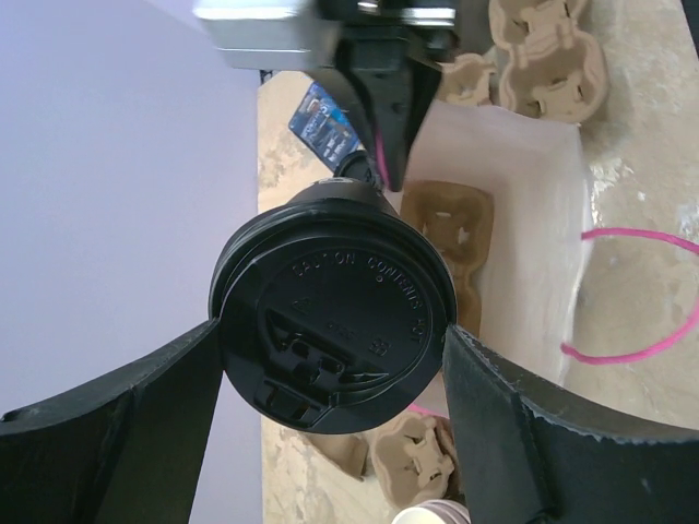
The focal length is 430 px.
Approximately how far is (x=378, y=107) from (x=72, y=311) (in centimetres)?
56.1

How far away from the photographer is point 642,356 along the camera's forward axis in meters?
0.409

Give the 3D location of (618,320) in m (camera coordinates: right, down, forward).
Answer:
(0.265, 0.056, 0.426)

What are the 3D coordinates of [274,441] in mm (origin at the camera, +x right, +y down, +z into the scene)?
(-141, 304, 731)

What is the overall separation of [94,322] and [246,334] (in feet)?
1.875

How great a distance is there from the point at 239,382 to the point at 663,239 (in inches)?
17.11

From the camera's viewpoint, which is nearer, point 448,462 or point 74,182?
point 448,462

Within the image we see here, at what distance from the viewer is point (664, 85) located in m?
0.428

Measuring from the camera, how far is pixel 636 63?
44.9 centimetres

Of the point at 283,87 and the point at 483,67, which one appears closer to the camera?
the point at 483,67

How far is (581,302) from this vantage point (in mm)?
450

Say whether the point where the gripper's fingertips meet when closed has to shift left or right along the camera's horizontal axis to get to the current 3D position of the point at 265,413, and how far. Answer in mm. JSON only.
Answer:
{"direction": "left", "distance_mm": 24}

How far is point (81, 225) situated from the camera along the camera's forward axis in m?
0.613

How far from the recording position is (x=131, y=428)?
82 mm

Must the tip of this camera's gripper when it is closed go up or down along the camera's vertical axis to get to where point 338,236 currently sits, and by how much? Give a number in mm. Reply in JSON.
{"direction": "up", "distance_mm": 33}

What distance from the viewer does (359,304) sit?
13.9 cm

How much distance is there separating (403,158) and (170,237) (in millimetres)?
564

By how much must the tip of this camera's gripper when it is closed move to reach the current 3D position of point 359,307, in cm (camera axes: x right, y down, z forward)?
(0.9, -1.1, -0.9)

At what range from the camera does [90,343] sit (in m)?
0.589

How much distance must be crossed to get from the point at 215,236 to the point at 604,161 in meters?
0.618

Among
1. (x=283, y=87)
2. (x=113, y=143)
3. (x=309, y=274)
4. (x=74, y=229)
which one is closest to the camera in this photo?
(x=309, y=274)

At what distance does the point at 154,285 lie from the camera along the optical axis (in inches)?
26.55

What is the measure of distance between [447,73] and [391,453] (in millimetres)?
495

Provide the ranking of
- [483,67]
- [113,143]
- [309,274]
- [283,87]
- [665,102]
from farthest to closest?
[283,87]
[113,143]
[483,67]
[665,102]
[309,274]

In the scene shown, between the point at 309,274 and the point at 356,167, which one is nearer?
the point at 309,274

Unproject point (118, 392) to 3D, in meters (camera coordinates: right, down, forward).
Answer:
(-0.048, 0.026, 0.085)

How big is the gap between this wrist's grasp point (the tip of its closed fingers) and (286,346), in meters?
0.016
